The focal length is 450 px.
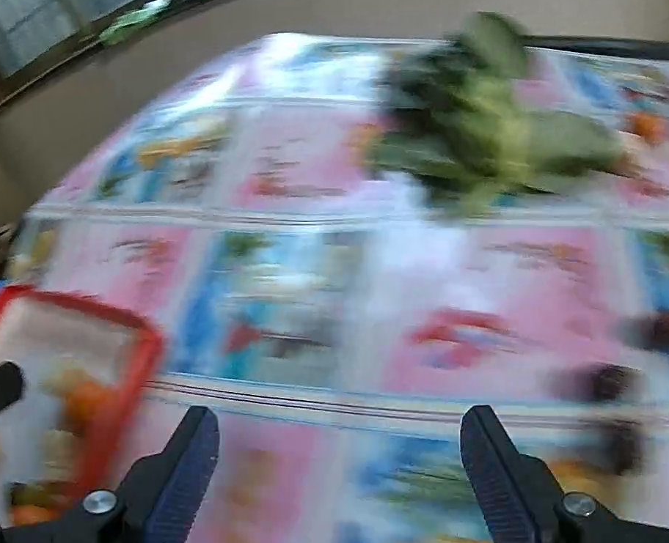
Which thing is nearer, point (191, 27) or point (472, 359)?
point (472, 359)

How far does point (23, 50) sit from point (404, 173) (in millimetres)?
1902

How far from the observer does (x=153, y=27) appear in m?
1.10

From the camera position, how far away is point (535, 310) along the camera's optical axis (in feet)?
0.70

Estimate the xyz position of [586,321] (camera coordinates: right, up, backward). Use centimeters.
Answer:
(12.5, -2.3, -19.8)

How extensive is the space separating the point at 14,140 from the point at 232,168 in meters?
1.71

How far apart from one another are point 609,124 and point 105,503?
15.41 inches

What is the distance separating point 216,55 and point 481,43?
1034 millimetres

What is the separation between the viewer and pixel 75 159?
1.48 meters

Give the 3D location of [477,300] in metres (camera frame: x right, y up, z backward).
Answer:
(0.074, -0.015, -0.226)

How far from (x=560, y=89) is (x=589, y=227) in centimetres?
18.9

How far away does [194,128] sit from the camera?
0.38 meters

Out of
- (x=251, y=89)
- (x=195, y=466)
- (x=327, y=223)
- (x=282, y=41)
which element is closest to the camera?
(x=195, y=466)

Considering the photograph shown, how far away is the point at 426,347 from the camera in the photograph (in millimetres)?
216

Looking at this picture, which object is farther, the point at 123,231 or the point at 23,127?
the point at 23,127

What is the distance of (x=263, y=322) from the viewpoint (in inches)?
10.16

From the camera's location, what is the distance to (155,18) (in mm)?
1078

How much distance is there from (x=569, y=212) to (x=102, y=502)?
275 mm

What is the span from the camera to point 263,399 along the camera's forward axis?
0.727ft

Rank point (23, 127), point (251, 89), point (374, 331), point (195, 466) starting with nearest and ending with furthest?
point (195, 466) < point (374, 331) < point (251, 89) < point (23, 127)

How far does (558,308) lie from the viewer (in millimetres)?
209

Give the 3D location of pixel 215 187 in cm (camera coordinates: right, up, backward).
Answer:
(-9.3, 6.6, -34.3)
